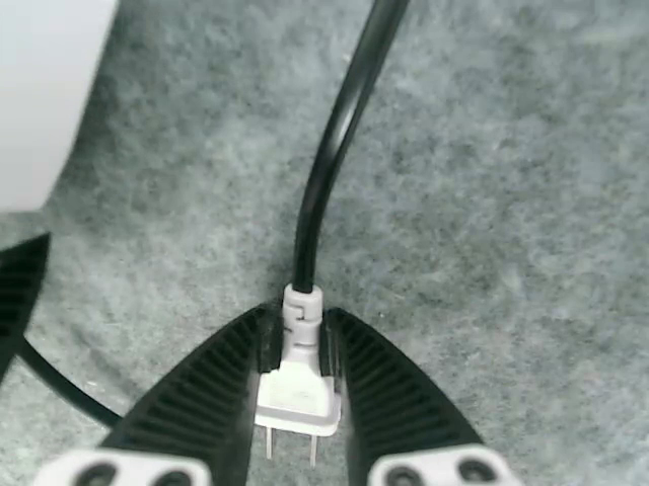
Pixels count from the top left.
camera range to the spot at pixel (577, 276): 115 mm
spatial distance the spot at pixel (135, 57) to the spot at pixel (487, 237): 89 mm
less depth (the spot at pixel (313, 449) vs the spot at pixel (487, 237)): the spot at pixel (487, 237)
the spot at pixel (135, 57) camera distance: 96 mm
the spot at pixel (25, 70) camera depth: 75 mm
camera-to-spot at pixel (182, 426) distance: 81 mm
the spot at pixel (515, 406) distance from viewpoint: 133 mm
